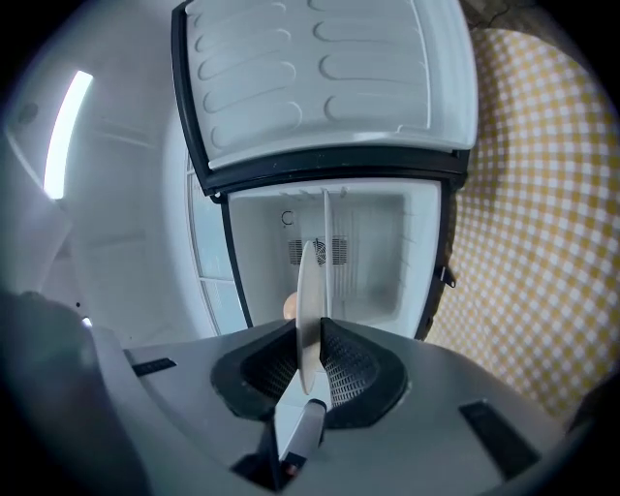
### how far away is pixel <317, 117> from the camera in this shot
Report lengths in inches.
Approximately 6.0 inches.

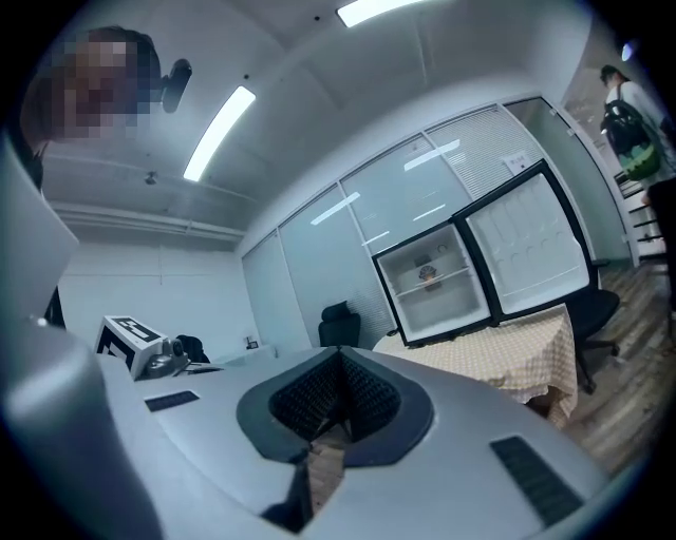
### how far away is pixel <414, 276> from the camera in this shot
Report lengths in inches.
Approximately 33.4 inches.

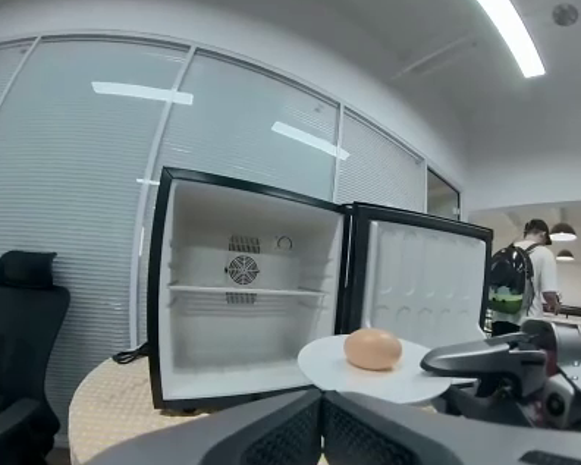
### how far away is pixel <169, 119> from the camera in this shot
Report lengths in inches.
Approximately 44.5 inches.

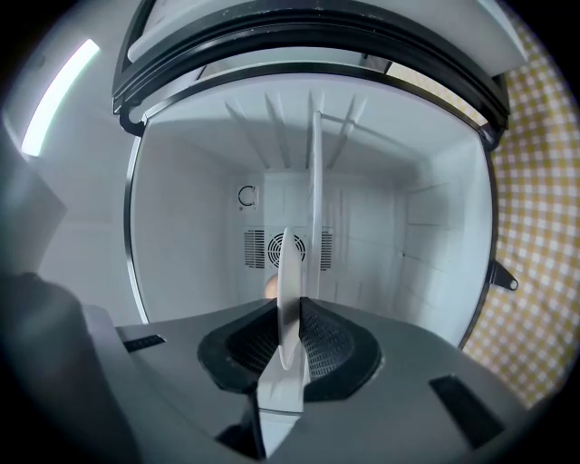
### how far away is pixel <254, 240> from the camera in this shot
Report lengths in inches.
Approximately 11.9 inches.

